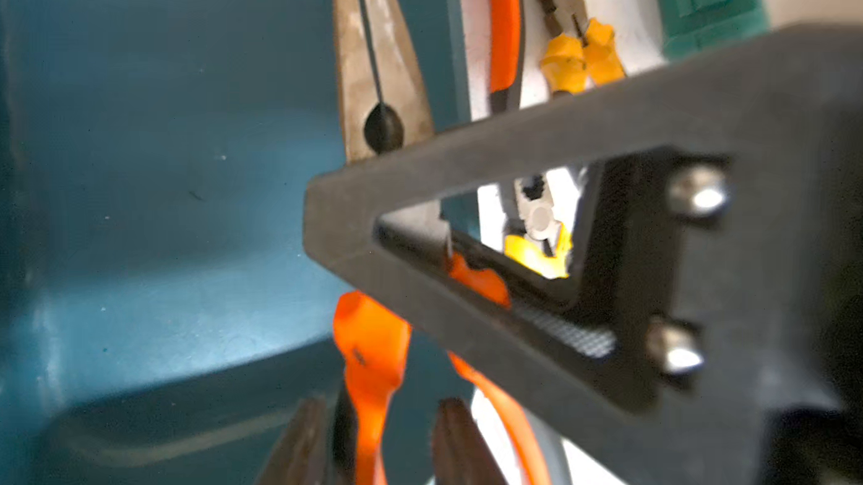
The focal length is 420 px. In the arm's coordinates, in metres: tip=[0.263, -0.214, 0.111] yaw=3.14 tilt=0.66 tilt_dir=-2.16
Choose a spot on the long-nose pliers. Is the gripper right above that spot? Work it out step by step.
Long-nose pliers: at (372, 39)
Spot straight below the gripper: (297, 320)
Gap right in the image ≈ -0.008 m (measured in the arm's xy plane; from this camera angle, the point appears right of the landing spot)
Gap up in the image ≈ 0.077 m
Image right, in the arm's axes = (cos(yaw), sin(yaw)) = (cos(3.14), sin(3.14)) = (-1.000, 0.002)
Image up, in the arm's axes = (-sin(yaw), cos(yaw)) = (-0.002, -1.000)
Move = gap right * image right + gap up * image up = -0.008 * (-1.000, 0.002) + 0.077 * (-0.002, -1.000) = (0.008, -0.077) m
Target = tip + move = (0.263, -0.214) + (0.008, -0.077) = (0.271, -0.291) m
Distance to move = sqrt(0.008^2 + (-0.077)^2) = 0.077 m
Lined up (within 0.02 m)? 0.077 >= 0.02, so no
